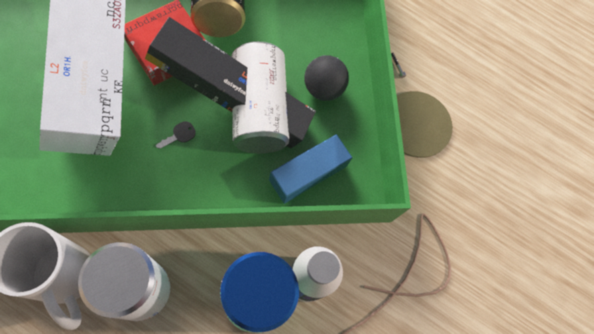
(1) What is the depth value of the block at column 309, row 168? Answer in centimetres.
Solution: 59.1 cm
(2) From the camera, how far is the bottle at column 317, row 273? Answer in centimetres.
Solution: 47.3 cm
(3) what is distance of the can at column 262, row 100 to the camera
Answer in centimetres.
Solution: 57.6 cm
